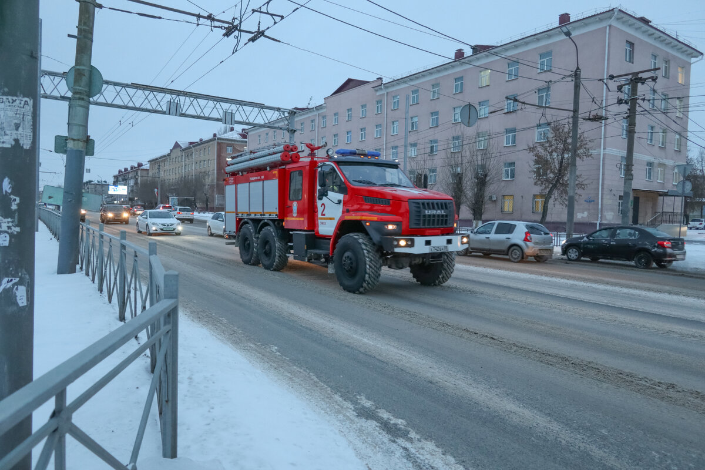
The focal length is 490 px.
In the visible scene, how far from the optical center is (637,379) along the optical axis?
5.14m

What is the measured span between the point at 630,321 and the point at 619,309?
3.15 ft

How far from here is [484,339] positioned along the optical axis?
21.6ft

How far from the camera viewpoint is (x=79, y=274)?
10.7 metres

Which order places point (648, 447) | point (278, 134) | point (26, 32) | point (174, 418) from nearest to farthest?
point (26, 32) < point (174, 418) < point (648, 447) < point (278, 134)

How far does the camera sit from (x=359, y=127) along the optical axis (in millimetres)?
51188

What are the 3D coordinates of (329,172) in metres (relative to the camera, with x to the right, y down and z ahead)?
(-0.52, -1.41, 11.05)

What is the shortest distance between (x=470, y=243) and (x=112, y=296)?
14406mm

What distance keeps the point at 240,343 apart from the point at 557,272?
36.5 feet

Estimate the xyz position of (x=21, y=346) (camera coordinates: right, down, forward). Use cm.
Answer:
(-174, 59, 258)

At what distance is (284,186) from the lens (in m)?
12.8

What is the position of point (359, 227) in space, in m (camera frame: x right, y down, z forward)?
(0.14, -0.17, 10.34)

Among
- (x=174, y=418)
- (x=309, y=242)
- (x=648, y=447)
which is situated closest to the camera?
(x=174, y=418)

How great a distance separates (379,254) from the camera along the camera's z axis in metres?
9.85

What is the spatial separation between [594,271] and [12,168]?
15.9m

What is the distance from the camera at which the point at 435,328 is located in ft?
23.5

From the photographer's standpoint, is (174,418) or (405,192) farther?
(405,192)

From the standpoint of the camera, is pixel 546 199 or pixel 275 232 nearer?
pixel 275 232

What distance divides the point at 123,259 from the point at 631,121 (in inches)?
794

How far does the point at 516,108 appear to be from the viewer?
3694 centimetres

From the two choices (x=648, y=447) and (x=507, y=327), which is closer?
(x=648, y=447)

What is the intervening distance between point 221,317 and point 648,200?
3998 cm

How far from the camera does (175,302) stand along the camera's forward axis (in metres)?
2.90
